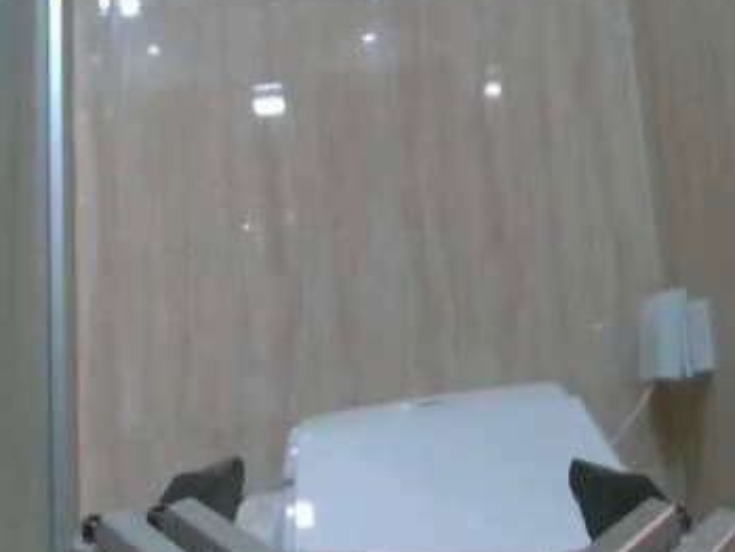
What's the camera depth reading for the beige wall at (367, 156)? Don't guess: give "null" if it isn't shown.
4.4 feet
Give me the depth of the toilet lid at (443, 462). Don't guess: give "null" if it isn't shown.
2.8 feet
